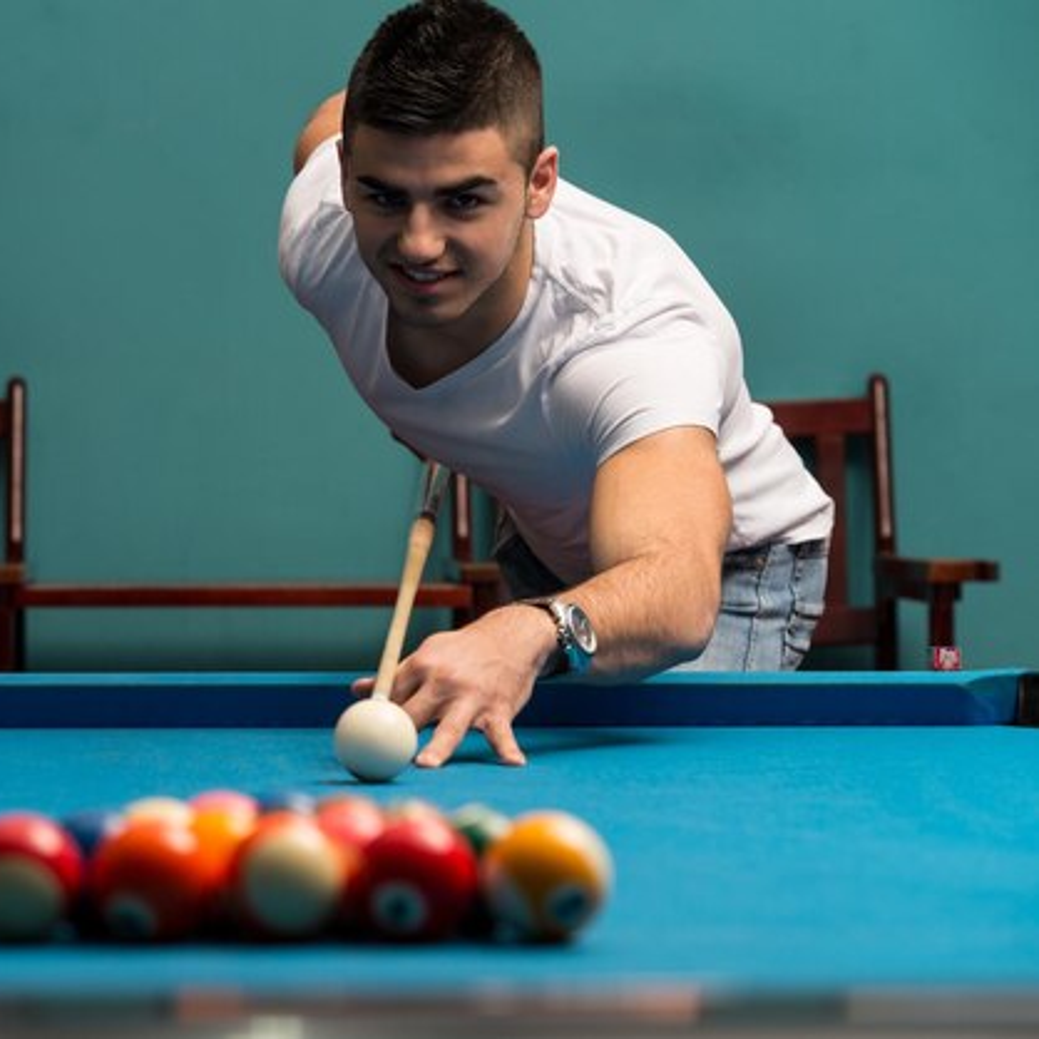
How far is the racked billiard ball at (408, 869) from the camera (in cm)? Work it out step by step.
Opposite edges: (415, 814), (415, 940)
True size: about 7.3 cm
Apparent size = 940 - 814 = 126 px
Focal length: about 3210 px
Distance from the camera = focal length * true size / apparent size = 3210 * 7.3 / 126 = 186.0 cm
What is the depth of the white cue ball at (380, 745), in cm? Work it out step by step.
Opposite edges: (375, 697), (375, 783)
True size: about 6.4 cm
Apparent size = 783 - 697 = 86 px
Distance from the camera = focal length * true size / apparent size = 3210 * 6.4 / 86 = 238.9 cm
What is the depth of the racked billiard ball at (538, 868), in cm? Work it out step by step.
Opposite edges: (545, 810), (545, 942)
True size: about 7.6 cm
Apparent size = 942 - 810 = 132 px
Distance from the camera = focal length * true size / apparent size = 3210 * 7.6 / 132 = 184.8 cm
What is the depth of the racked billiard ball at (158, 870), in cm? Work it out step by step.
Opposite edges: (87, 882), (214, 882)
True size: about 7.3 cm
Apparent size = 214 - 87 = 127 px
Distance from the camera = focal length * true size / apparent size = 3210 * 7.3 / 127 = 184.5 cm
